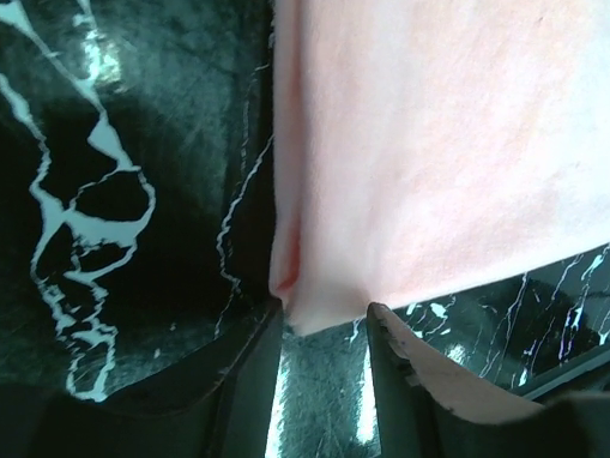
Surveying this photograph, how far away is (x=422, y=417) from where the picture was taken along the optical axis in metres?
0.068

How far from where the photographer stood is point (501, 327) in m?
0.242

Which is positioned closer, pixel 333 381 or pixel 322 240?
pixel 322 240

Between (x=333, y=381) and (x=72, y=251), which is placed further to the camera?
(x=333, y=381)

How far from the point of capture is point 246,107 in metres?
0.124

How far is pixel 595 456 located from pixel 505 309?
0.736ft

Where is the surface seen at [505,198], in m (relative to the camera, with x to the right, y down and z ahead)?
(0.076, -0.011, 0.174)

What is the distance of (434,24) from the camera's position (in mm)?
132

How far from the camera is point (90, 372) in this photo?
0.409ft

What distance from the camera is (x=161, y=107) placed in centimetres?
11.2

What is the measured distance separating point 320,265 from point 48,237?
0.069m

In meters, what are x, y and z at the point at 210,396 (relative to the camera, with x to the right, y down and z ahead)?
(-0.015, 0.027, 0.074)

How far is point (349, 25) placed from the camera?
0.378 ft

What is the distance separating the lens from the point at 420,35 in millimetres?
130

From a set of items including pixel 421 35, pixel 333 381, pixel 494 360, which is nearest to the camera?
pixel 421 35

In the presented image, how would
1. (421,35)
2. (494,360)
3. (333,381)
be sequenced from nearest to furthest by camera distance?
1. (421,35)
2. (333,381)
3. (494,360)

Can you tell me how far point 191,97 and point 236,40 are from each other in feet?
0.059

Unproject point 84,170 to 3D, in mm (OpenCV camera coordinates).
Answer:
(-50, -13, 108)

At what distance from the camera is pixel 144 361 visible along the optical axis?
0.133 m

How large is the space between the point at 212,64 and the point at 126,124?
0.025 metres

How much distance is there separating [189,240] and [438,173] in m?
0.081

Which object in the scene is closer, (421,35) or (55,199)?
(55,199)
